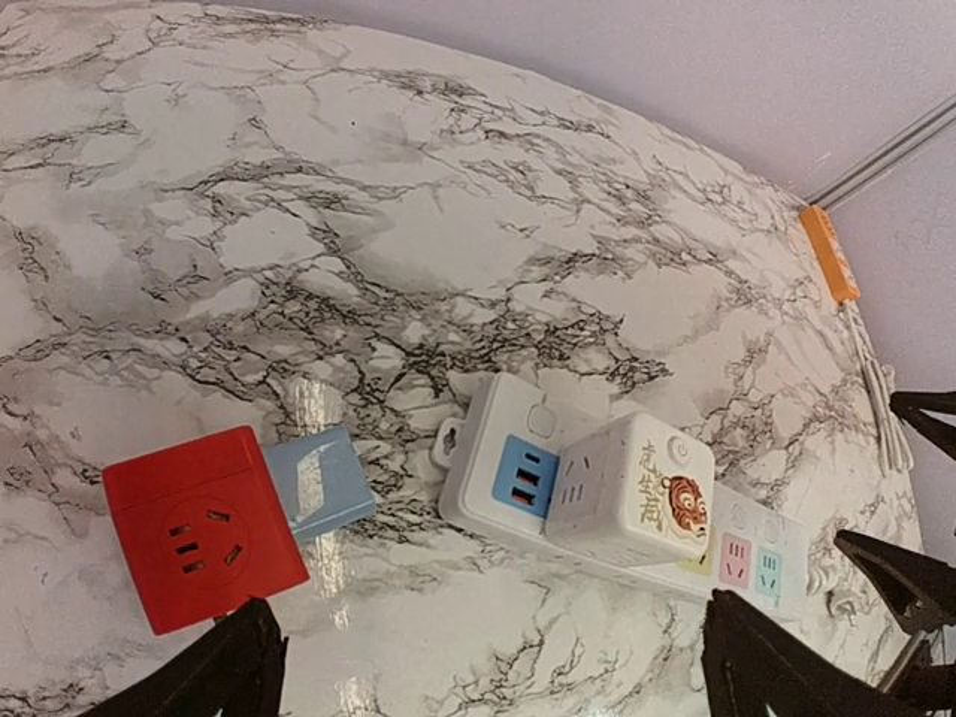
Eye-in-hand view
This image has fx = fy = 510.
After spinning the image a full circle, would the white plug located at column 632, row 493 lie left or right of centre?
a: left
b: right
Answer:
b: right
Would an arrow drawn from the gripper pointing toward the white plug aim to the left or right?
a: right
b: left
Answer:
a: right
